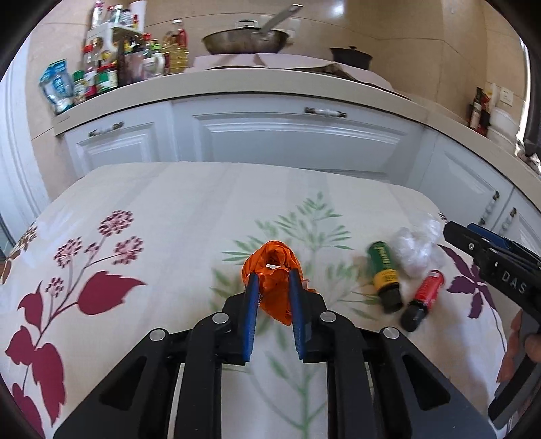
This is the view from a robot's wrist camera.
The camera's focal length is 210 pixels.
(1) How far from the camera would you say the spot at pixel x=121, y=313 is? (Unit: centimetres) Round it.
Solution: 13 centimetres
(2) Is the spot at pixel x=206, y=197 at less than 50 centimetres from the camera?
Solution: yes
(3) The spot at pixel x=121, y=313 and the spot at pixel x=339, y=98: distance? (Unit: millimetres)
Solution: 593 millimetres
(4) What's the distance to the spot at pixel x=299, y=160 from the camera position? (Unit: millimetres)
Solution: 562 millimetres
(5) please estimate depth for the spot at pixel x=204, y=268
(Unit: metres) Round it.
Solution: 0.18 metres
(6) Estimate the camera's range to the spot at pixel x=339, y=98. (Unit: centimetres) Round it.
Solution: 44 centimetres
